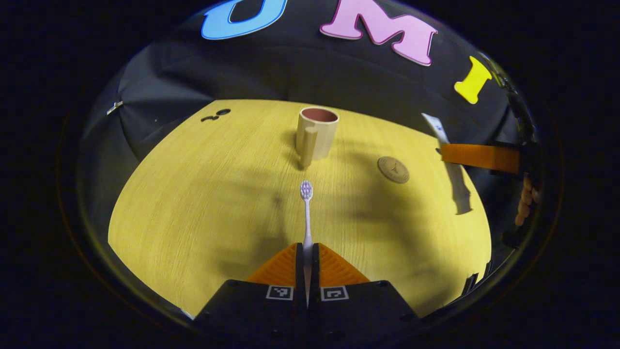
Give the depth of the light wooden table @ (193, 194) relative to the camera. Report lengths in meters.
0.227
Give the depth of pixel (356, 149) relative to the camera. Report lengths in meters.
0.375
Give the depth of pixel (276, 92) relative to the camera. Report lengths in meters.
0.484
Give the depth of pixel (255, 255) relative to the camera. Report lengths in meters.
0.182
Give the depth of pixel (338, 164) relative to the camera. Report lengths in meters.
0.329
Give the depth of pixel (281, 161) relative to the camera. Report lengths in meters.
0.313
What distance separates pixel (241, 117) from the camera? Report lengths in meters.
0.426
